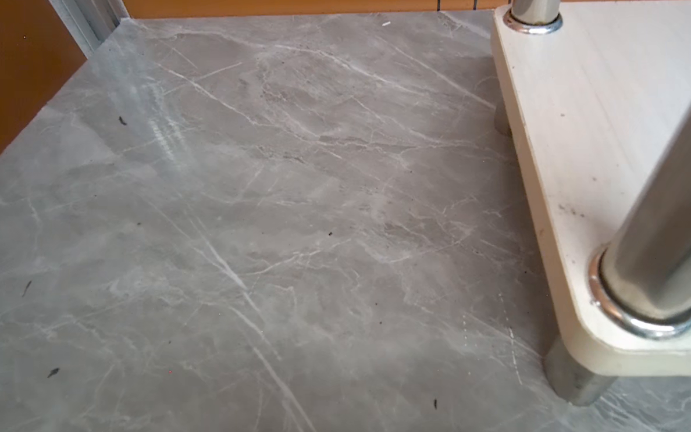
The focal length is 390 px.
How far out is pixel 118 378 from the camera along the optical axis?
0.18 metres

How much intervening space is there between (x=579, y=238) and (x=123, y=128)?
0.30 meters

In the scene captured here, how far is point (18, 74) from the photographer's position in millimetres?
367

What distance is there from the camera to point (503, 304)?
17.2 cm

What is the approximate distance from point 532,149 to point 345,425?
12.4 cm

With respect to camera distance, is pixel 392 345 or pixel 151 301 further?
pixel 151 301

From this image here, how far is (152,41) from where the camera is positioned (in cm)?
38.6

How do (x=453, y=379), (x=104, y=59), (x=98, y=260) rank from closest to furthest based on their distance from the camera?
(x=453, y=379) → (x=98, y=260) → (x=104, y=59)

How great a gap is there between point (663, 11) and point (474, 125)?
11.8 centimetres

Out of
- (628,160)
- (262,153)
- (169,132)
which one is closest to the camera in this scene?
(628,160)

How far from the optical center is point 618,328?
0.09 m

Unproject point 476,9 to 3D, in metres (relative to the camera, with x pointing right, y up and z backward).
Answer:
(0.138, 0.202, -0.400)

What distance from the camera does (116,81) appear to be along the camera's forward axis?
0.35 meters

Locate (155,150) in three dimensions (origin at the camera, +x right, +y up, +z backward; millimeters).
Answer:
(-121, 39, -284)

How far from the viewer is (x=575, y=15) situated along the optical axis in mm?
202

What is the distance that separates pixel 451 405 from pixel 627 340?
78 mm

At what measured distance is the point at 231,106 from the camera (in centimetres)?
30.6

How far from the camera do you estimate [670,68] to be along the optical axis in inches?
6.37

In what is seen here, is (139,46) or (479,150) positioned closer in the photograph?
(479,150)

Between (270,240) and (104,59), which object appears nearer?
(270,240)

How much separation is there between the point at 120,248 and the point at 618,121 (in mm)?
250

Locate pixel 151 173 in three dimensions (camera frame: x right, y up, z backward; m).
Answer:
(-0.117, 0.024, -0.269)

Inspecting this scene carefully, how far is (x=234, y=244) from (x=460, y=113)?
0.550ft
